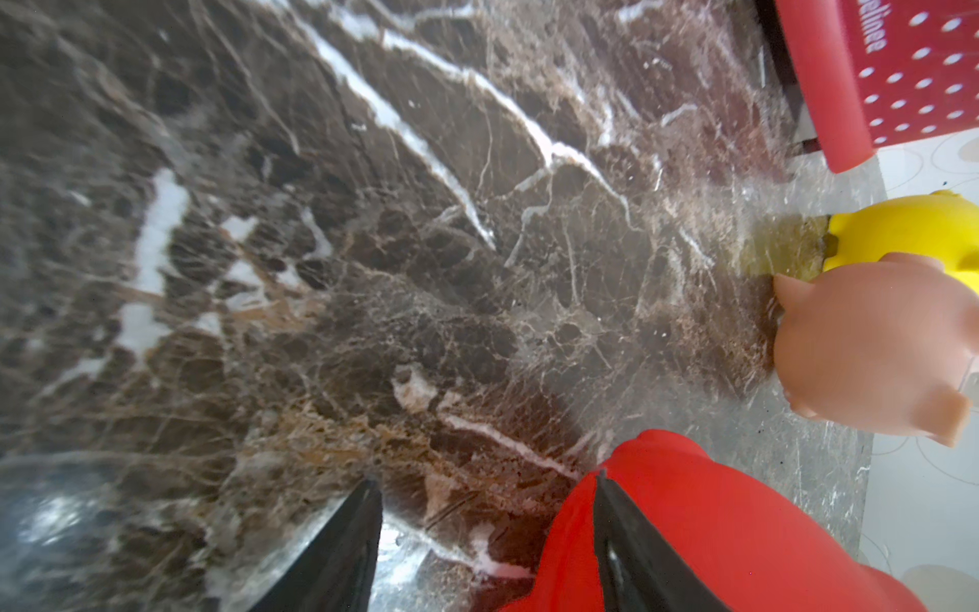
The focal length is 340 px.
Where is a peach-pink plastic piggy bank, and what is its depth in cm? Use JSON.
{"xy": [878, 330], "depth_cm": 21.7}
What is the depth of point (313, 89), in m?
0.09
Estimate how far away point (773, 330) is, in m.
0.29
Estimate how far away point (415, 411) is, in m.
0.11
